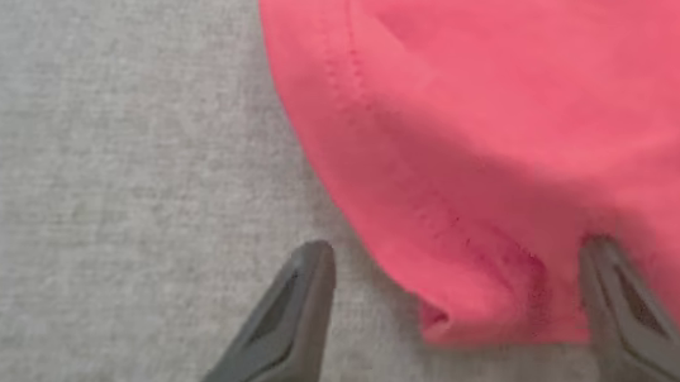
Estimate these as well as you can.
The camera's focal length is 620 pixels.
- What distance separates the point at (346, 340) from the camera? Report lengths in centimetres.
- about 11.4 centimetres
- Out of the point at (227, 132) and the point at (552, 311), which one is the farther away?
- the point at (227, 132)
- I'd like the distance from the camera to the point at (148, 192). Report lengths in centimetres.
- about 12.9 centimetres
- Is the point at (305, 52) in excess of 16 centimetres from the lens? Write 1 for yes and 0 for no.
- 0
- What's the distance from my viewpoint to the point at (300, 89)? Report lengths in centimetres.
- about 12.1 centimetres
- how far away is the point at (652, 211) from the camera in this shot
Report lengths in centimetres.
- about 10.0 centimetres
